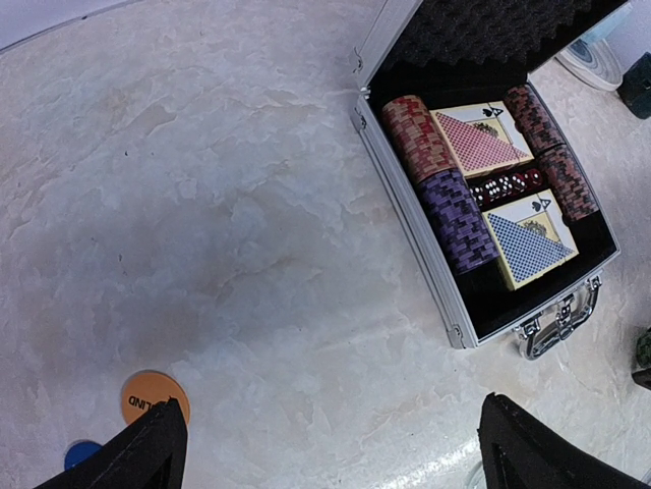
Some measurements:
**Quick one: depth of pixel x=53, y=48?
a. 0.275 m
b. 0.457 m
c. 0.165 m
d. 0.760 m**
a

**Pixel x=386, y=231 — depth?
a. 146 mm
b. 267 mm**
b

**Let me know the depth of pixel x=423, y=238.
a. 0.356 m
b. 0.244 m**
b

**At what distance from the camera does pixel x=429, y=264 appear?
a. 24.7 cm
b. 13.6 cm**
a

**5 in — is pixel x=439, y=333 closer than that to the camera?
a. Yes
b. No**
b

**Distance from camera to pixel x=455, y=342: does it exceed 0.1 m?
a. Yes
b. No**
a

